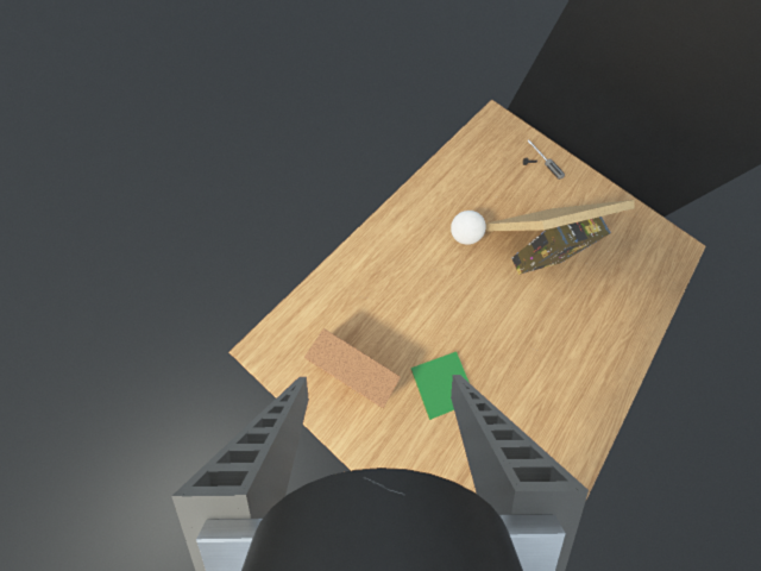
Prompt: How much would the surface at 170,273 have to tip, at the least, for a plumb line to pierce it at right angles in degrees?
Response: 0°

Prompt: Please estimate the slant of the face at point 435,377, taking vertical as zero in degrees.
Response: 90°

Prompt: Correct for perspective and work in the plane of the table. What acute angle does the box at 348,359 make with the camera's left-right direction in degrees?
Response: 31°

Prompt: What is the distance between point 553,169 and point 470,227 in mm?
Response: 268 mm

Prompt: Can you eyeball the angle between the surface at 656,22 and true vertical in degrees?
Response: 0°

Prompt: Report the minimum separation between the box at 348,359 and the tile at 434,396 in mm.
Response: 28 mm

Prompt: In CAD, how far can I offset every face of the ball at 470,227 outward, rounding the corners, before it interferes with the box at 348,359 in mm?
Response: 247 mm

